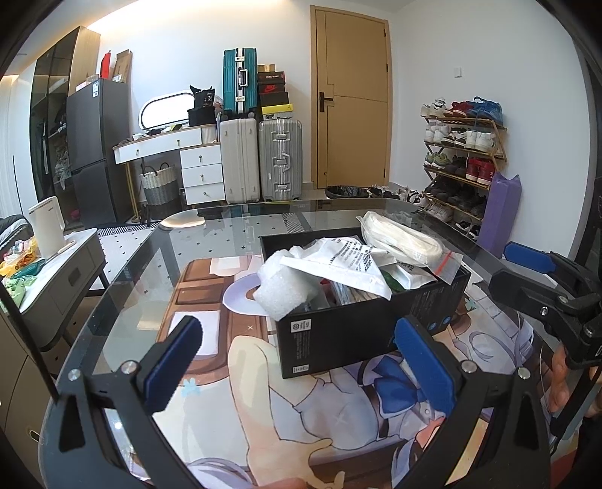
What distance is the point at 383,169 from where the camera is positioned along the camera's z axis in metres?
2.429

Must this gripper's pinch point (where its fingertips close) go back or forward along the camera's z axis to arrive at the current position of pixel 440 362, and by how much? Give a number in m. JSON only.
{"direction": "back", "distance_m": 0.066}

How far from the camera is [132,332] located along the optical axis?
0.194 metres

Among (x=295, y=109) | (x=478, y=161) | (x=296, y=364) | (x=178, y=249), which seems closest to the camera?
(x=296, y=364)

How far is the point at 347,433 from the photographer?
0.122m

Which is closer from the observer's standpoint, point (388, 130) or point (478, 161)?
point (478, 161)

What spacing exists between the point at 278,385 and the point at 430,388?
0.129 m

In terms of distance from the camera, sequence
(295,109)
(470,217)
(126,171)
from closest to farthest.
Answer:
(470,217) < (126,171) < (295,109)

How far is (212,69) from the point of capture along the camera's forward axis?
1553 millimetres

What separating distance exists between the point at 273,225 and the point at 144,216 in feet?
6.307

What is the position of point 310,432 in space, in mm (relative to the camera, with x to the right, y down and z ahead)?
(8, 127, 124)

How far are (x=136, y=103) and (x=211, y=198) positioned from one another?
139.7 centimetres

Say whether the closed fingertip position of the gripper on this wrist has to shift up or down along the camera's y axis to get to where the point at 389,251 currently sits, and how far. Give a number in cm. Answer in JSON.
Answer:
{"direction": "up", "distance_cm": 3.4}

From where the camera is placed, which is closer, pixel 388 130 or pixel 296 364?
pixel 296 364

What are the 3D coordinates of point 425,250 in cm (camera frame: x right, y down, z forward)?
(10.9, 0.0, 17.9)

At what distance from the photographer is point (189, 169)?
164.5cm

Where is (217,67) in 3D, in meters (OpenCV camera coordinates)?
(-0.767, -1.710, 1.558)

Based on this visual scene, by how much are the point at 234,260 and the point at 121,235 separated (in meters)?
1.840

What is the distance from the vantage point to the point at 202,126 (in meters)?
1.516

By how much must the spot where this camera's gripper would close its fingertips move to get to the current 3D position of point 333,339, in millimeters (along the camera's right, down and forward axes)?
(25, 29, 23)

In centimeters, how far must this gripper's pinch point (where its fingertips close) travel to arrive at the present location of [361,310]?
4.4

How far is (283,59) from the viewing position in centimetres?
167.1

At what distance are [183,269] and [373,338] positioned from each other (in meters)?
0.276

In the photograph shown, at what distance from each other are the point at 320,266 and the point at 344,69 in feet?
8.351

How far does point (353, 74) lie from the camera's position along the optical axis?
1842mm

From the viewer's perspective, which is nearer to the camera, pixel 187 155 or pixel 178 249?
pixel 178 249

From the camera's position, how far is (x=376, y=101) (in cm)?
202.2
